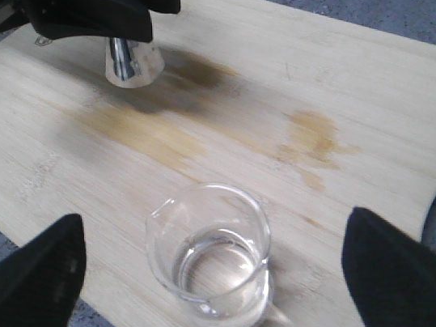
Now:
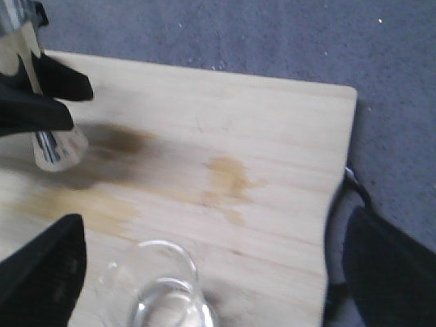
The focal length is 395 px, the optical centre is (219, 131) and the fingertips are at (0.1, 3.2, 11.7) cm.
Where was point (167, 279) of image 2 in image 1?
[226, 229]
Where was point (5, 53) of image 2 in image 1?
out of view
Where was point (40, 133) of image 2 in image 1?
[114, 42]
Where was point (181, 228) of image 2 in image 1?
[249, 179]
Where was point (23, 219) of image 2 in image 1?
[81, 131]
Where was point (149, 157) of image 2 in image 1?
[224, 95]
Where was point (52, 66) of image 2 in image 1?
out of view
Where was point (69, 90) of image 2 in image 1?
out of view
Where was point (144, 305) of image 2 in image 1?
[193, 251]
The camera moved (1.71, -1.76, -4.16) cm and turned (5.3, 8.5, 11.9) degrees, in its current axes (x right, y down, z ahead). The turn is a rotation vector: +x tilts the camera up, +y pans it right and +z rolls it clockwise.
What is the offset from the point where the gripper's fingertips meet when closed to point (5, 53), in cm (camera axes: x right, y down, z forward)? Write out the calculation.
Same point in image 1: out of view, so can't triangulate
Depth by eye ~ 22.2 cm
Right of the camera ~ -11.9 cm
Down from the camera ~ -4.3 cm
Offset = (right, down, depth) - fingertips = (-11.9, -4.3, 22.2) - (0.1, 3.2, 11.7) = (-12.0, -7.5, 10.5) cm
Would the fingertips close on that exact spot? no
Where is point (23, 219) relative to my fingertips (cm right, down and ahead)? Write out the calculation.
Same point in image 1: (81, 131)
Lens distortion: small, but the shift is too small to rely on once the turn is undone
Depth by eye ~ 30.7 cm
Right of the camera = (x - centre x) * depth / focal length = (23 - 219) * 30.7 / 395 = -15.2 cm
Down from the camera = (y - centre y) * depth / focal length = (219 - 131) * 30.7 / 395 = 6.8 cm
Offset = (right, down, depth) - fingertips = (-15.2, 6.8, 30.7) - (0.1, 3.2, 11.7) = (-15.3, 3.6, 19.0) cm
Would the fingertips close on that exact spot? no
